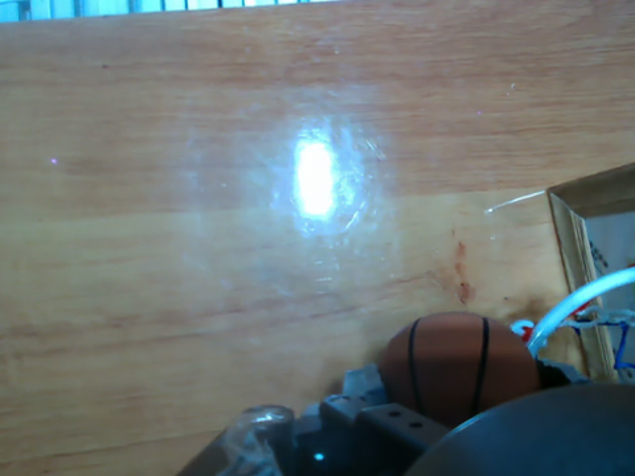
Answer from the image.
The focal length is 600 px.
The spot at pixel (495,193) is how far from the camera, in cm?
48.5 centimetres
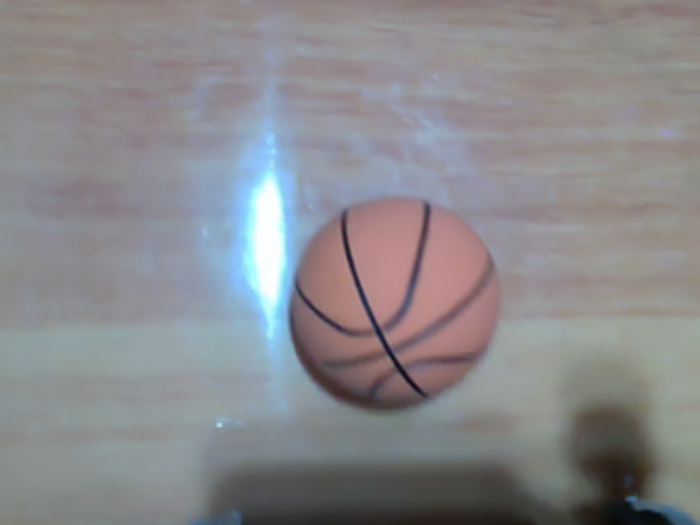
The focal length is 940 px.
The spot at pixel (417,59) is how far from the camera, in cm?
32.1 centimetres
